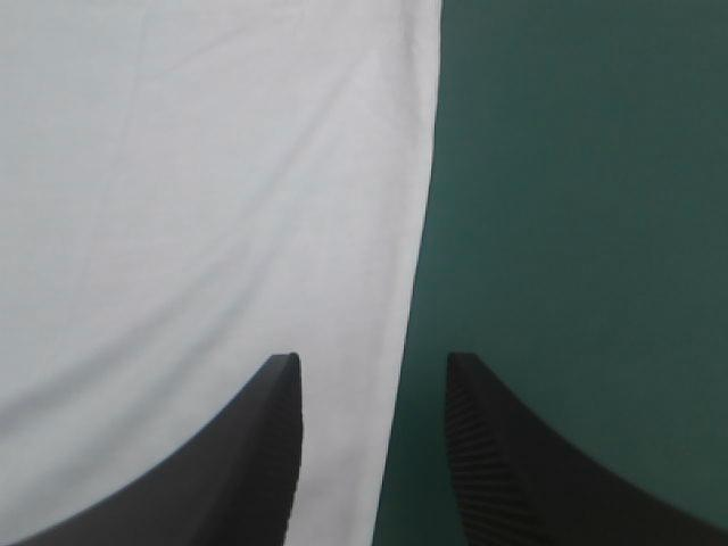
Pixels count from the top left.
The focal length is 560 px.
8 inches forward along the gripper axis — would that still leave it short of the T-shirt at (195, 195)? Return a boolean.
false
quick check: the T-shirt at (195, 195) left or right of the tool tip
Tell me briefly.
To reach the T-shirt at (195, 195), the hand has to go left.
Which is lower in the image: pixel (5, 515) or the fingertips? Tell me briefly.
Pixel (5, 515) is lower in the image.
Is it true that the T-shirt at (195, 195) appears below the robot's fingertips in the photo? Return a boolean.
False.
